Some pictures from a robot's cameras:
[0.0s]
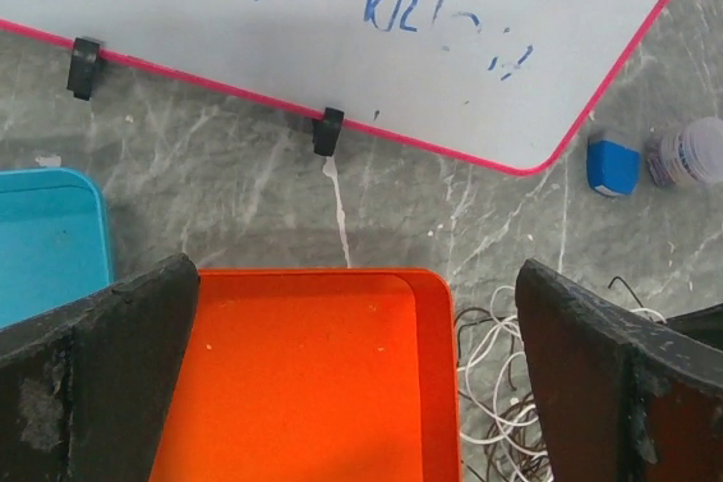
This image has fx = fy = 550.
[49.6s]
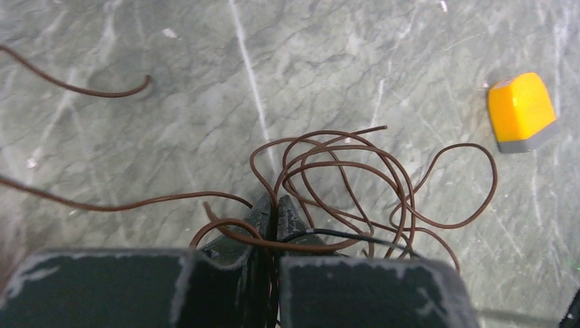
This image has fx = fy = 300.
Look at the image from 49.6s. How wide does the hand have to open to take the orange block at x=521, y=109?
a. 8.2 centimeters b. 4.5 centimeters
b. 4.5 centimeters
